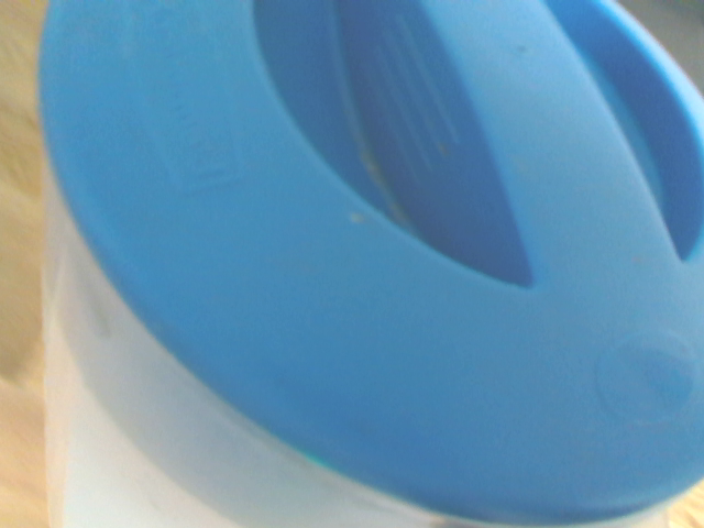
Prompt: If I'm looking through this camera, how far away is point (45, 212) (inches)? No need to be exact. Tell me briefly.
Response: The camera sees point (45, 212) at a depth of 16 inches.

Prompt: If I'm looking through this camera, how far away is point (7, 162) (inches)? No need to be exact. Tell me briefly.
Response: The camera sees point (7, 162) at a depth of 16 inches.

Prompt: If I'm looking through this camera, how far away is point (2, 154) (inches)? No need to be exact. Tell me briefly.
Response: The camera sees point (2, 154) at a depth of 16 inches.

